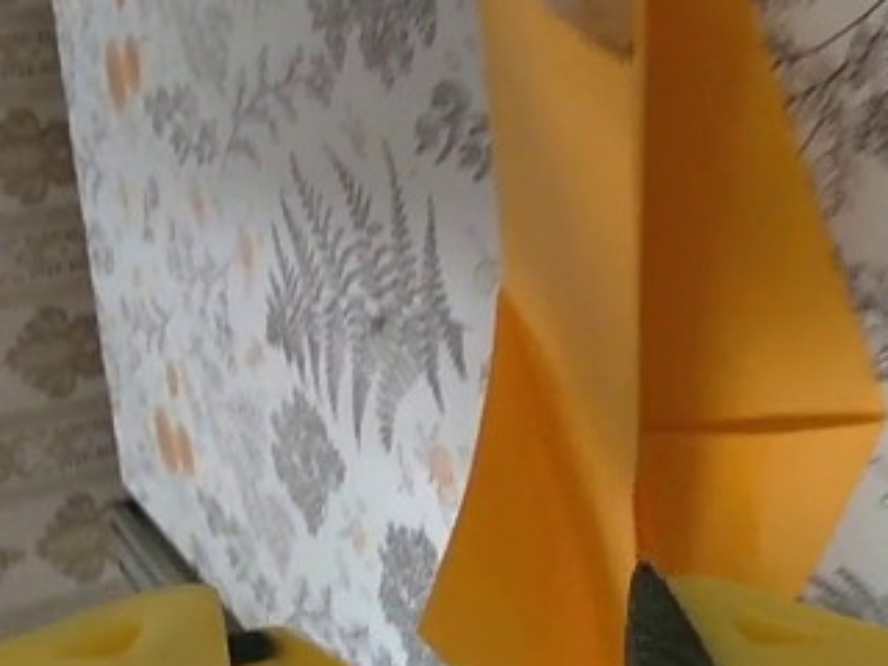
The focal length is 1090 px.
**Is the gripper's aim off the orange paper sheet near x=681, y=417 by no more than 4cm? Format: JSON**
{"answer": false}

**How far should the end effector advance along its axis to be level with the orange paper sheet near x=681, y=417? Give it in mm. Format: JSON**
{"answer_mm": 98}

